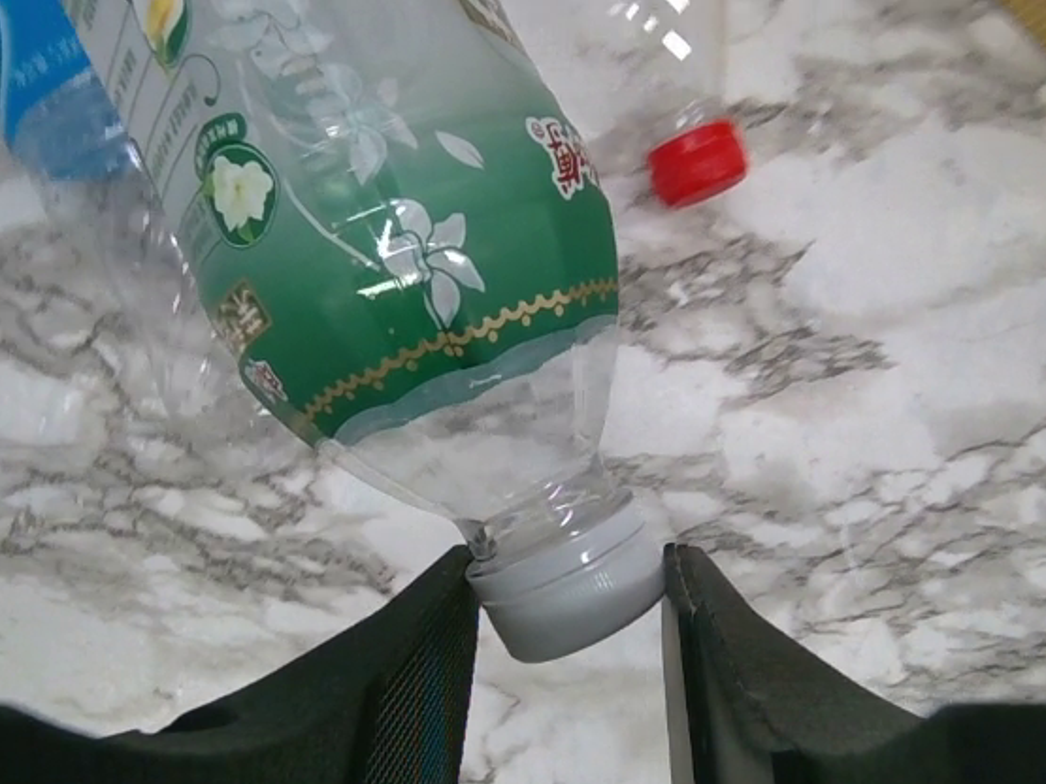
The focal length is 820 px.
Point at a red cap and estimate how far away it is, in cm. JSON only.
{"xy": [694, 163], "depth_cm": 25.6}
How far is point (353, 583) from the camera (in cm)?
27.9
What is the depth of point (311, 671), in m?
0.088
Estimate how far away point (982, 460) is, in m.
0.336
